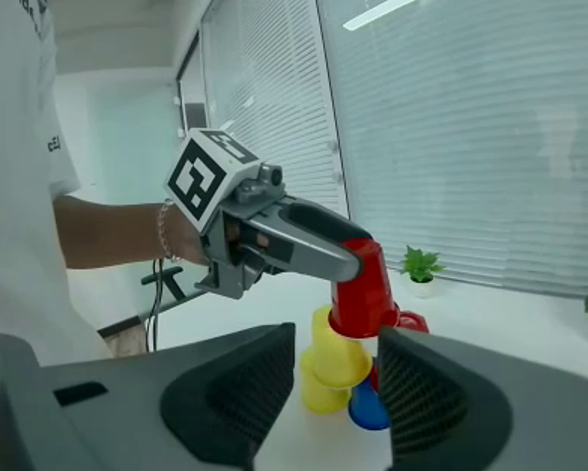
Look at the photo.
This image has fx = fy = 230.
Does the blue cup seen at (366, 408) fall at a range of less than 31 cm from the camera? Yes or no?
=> Yes.
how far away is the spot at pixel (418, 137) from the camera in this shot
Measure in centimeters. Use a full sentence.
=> Relative to the camera, the spot at pixel (418, 137) sits at a depth of 45.0 cm.
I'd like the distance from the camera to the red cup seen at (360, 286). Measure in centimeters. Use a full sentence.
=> As far as I can tell, the red cup seen at (360, 286) is 17.5 cm from the camera.
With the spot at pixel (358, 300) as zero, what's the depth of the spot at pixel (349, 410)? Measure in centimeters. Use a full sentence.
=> From the viewpoint, the spot at pixel (349, 410) is farther than the spot at pixel (358, 300) by approximately 7.3 cm.
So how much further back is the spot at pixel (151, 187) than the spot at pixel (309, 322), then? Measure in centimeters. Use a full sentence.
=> Along the depth axis, the spot at pixel (151, 187) lies beyond the spot at pixel (309, 322) by 154.5 cm.
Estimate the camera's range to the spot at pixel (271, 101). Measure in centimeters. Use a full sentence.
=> The range from the camera to the spot at pixel (271, 101) is 84.5 cm.
